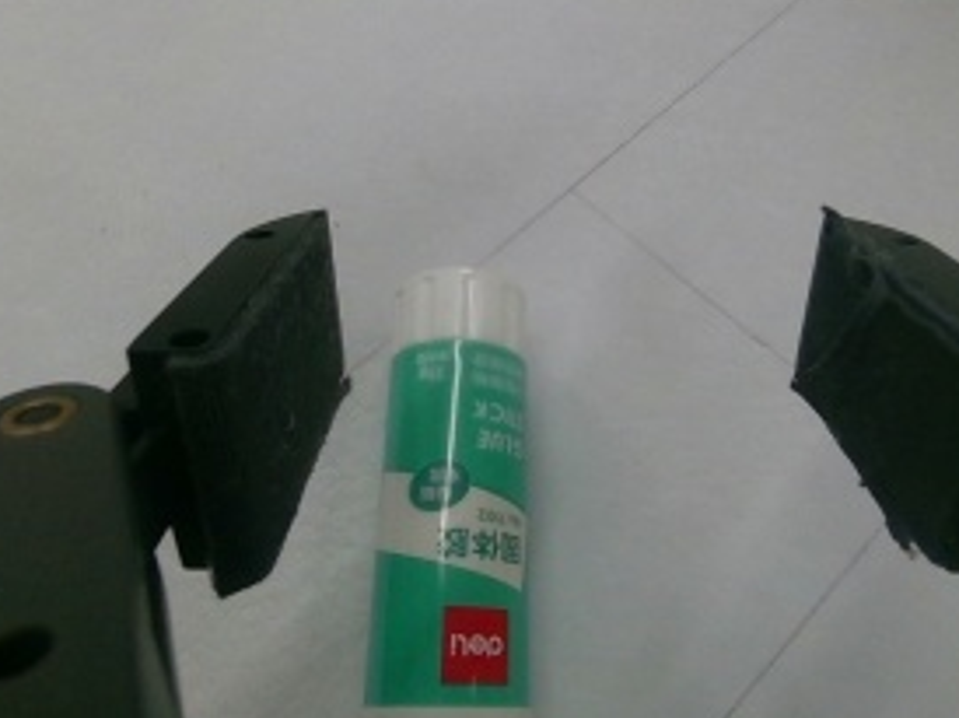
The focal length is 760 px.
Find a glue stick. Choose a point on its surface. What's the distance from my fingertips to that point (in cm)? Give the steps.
Where the fingertips would meet: pixel (555, 307), depth ≈ 10.8 cm
Glue stick: pixel (446, 712), depth ≈ 10.4 cm
Ahead = object depth - fingertip depth = 10.4 - 10.8 = -0.4 cm
Right of the fingertips ≈ -1.5 cm
Down from the fingertips ≈ 5.6 cm
Total distance = sqrt(ahead^2 + right^2 + down^2) = sqrt((-0.4)^2 + (-1.5)^2 + 5.6^2) = 5.8 cm
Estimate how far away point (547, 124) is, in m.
0.180
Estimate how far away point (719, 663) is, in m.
0.128
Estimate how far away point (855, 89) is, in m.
0.181
